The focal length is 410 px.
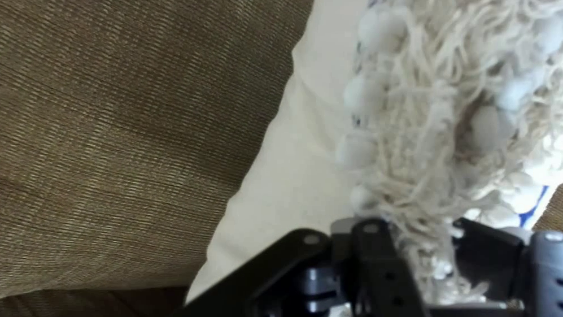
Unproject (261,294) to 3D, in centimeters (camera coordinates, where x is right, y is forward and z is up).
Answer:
(-0.5, 9.7, -3.2)

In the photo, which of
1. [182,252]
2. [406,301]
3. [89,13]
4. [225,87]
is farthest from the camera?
[182,252]

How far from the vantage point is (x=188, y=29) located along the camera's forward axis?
0.38 meters

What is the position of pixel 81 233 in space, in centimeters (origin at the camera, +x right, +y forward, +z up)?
(-19.2, 41.4, -7.3)

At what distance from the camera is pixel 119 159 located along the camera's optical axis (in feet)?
1.28

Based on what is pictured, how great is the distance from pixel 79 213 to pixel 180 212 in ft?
0.31

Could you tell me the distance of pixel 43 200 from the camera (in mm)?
386

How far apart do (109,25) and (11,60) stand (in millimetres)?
81

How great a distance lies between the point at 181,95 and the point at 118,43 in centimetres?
6.7

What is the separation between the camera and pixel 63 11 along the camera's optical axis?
348mm

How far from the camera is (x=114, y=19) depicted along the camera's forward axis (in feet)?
1.17

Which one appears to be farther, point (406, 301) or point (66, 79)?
point (66, 79)

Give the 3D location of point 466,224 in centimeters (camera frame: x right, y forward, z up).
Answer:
(5.8, 12.5, -2.1)

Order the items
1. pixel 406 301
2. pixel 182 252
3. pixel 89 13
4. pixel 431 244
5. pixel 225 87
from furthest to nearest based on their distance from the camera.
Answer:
pixel 182 252
pixel 225 87
pixel 89 13
pixel 431 244
pixel 406 301

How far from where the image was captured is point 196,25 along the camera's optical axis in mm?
381

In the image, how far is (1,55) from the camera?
350 millimetres

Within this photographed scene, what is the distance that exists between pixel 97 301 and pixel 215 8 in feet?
1.31

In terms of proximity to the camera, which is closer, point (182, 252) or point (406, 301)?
point (406, 301)

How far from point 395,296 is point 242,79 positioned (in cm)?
36.0

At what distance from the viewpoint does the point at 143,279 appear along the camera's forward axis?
0.50 meters

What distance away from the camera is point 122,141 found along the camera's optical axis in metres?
0.39

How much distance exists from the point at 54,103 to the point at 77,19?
7.2 cm

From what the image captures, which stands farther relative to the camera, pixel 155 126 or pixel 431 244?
pixel 155 126
